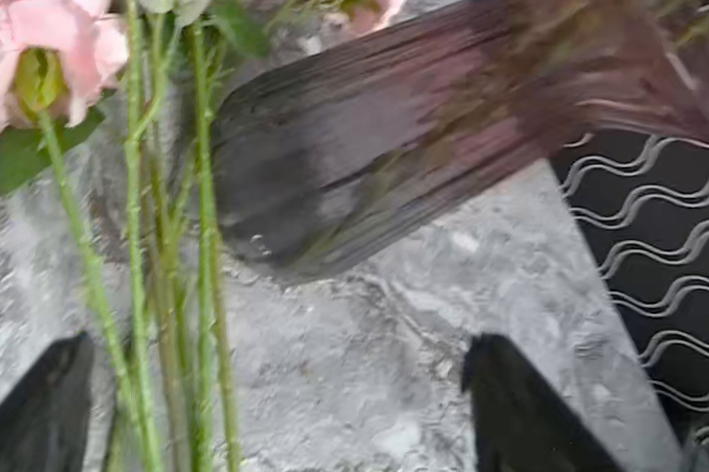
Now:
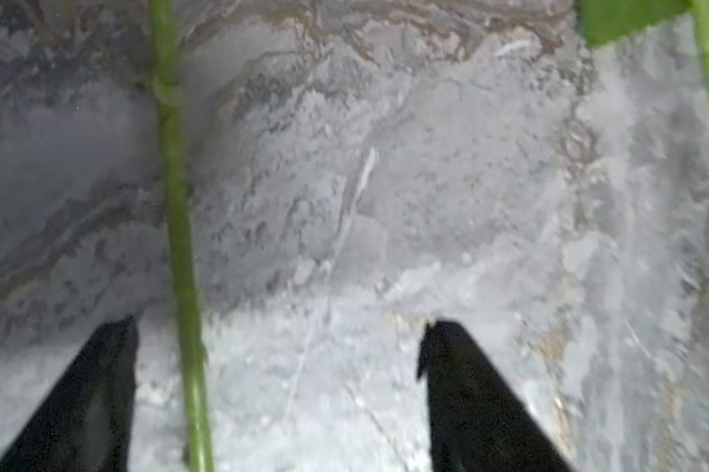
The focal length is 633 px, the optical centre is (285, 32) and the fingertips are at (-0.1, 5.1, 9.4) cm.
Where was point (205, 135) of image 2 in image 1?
out of view
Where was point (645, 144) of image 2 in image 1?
[44, 257]
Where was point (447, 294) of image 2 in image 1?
out of view
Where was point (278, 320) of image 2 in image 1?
out of view
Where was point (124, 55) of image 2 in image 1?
out of view
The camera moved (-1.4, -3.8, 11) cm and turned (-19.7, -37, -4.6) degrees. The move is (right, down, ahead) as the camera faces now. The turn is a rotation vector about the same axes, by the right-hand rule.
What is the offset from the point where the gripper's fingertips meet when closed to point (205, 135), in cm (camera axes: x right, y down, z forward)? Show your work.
Match in image 1: out of view, so can't triangulate
Estimated depth ≈ 14.4 cm
Right of the camera = (x - centre x) × depth / focal length = (205 - 285) × 14.4 / 633 = -1.8 cm
Down from the camera = (y - centre y) × depth / focal length = (135 - 32) × 14.4 / 633 = 2.3 cm
Offset = (right, down, depth) - fingertips = (-1.8, 2.3, 14.4) - (-0.1, 5.1, 9.4) = (-1.7, -2.8, 5.0) cm
Between the fingers? no
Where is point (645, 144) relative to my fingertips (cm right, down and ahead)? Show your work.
Match in image 1: (44, 257)
Lens distortion: small
Without the rotation = (44, 257) rotated by (19.7, 37, 4.6) degrees = (466, 19)
Disparity in x = 466 - 645 = -179 px
Pixels from centre = 466 - 285 = 181 px
Depth = (focal length × move right - pixels from centre × move ahead) / disparity = (633 × (-1.4) - 181 × 11) / (-179) = (-886.2 - 1991) / (-179) = -2877.2 / (-179) = 16.1 cm
Right of the camera ≈ 9.2 cm
Down from the camera ≈ 2.7 cm
Offset = (right, down, depth) - fingertips = (9.2, 2.7, 16.1) - (-0.1, 5.1, 9.4) = (9.3, -2.4, 6.7) cm
Between the fingers? no
